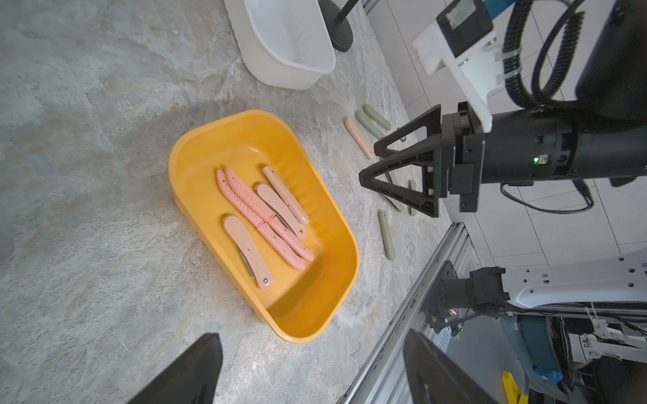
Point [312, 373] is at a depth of 307 mm.
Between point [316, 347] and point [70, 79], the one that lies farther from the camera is point [316, 347].
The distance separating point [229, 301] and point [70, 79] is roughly 263 mm.
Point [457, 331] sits 552 mm from the camera.
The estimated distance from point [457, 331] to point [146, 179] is 685 mm.
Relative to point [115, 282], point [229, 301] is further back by 56 mm.
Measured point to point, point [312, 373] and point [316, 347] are 29 mm apart.
